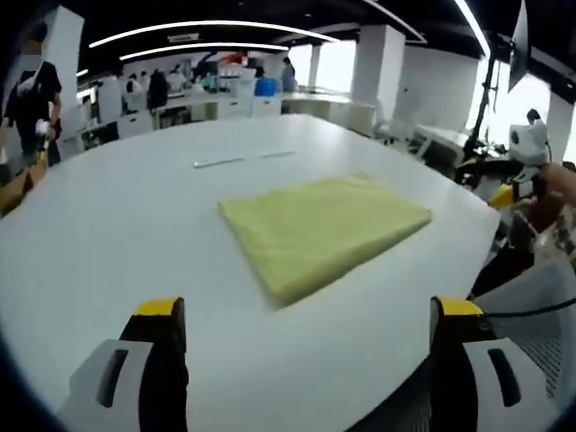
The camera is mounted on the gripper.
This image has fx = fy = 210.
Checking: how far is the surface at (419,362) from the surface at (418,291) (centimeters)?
around 10.4 centimeters
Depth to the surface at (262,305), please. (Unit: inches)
around 8.7 inches
